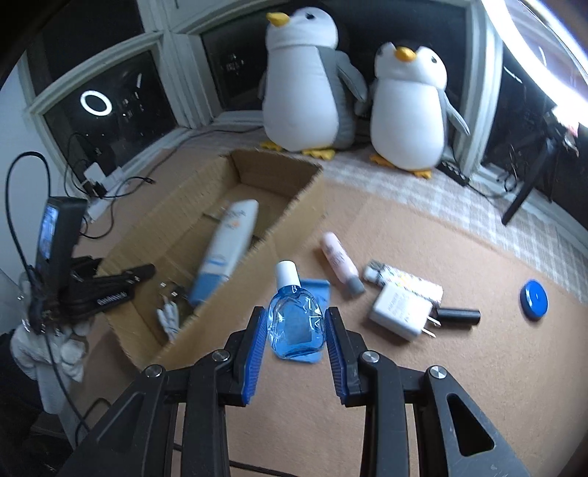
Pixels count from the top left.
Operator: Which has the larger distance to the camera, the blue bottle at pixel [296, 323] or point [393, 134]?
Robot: point [393, 134]
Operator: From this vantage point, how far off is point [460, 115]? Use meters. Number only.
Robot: 0.249
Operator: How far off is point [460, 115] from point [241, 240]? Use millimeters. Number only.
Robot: 399
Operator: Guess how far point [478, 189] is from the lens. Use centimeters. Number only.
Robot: 27.5
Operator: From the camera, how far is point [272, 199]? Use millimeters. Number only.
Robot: 300
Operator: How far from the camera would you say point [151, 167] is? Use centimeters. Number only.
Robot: 47.7
